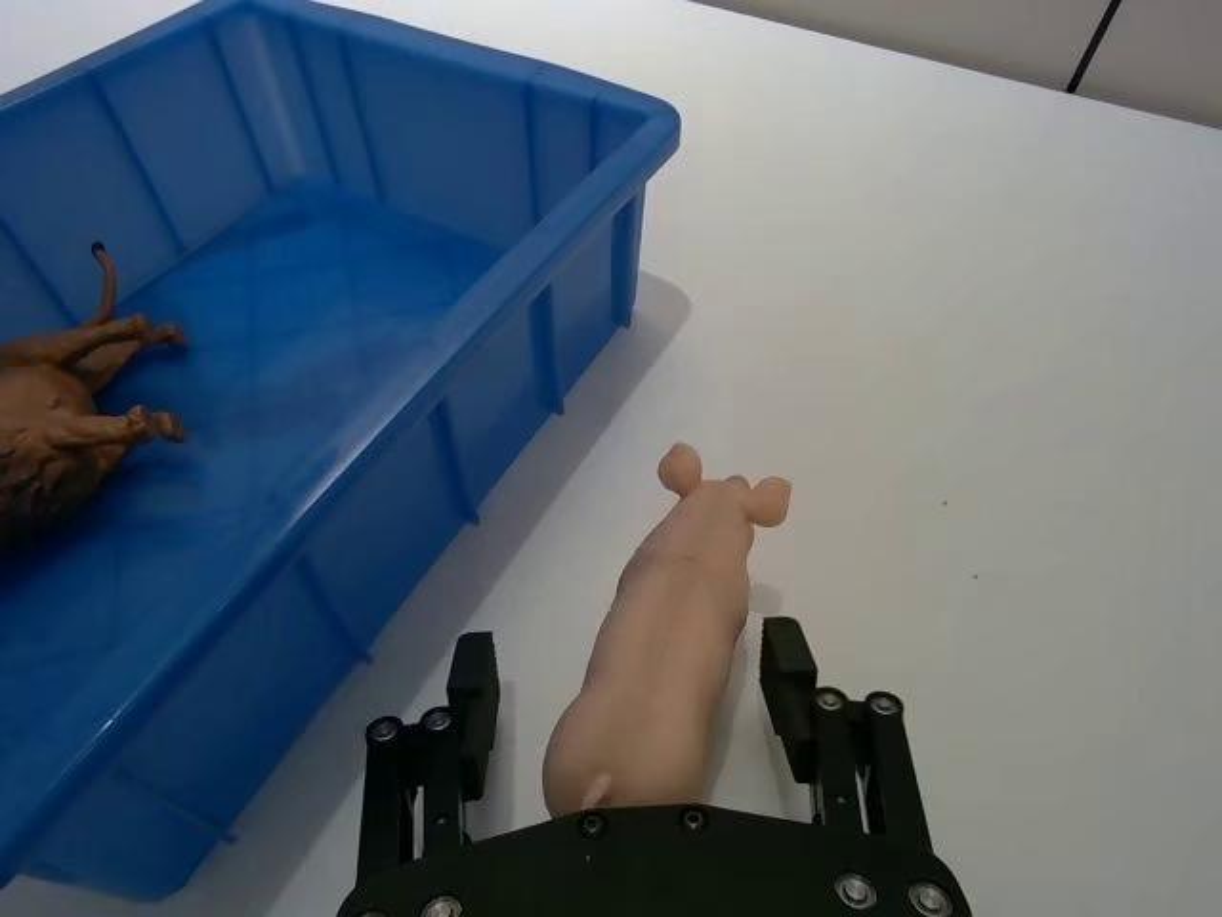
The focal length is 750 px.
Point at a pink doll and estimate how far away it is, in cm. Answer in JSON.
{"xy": [669, 593], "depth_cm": 15.4}
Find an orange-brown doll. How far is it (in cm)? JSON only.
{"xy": [56, 440], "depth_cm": 19.0}
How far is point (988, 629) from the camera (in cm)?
20.5
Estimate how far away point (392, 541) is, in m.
0.18
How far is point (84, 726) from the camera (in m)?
0.11
